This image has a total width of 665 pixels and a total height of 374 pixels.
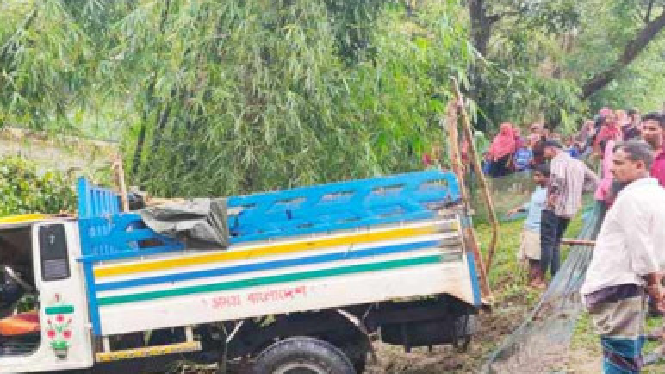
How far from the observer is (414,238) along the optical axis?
20.0ft

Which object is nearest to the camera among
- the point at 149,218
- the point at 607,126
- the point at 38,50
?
the point at 149,218

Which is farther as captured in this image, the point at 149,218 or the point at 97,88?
the point at 97,88

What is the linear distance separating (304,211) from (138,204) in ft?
5.00

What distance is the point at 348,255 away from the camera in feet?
19.9

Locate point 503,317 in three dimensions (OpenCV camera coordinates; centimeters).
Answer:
(158, 121, 818)

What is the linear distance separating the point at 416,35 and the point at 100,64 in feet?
11.5

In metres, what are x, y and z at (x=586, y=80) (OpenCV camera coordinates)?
(4.96, -2.09, 17.43)

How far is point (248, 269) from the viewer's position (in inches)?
235

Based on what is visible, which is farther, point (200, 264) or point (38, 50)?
point (38, 50)

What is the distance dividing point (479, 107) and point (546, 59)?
17.5ft

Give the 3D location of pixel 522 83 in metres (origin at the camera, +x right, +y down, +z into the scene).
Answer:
(2.42, -1.32, 11.30)

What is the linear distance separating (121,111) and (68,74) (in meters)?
0.68

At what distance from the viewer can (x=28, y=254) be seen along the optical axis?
6528 mm

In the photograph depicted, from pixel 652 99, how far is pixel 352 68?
19753mm

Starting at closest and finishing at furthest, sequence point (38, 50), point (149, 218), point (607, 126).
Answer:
point (149, 218) < point (38, 50) < point (607, 126)

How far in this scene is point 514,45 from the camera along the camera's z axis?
12406 millimetres

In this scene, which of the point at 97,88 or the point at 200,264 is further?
the point at 97,88

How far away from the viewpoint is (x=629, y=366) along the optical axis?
4.32 metres

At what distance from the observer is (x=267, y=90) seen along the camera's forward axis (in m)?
7.54

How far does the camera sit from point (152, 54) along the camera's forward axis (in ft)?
24.8

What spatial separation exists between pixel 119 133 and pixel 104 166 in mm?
347

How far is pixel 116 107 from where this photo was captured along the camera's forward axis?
313 inches
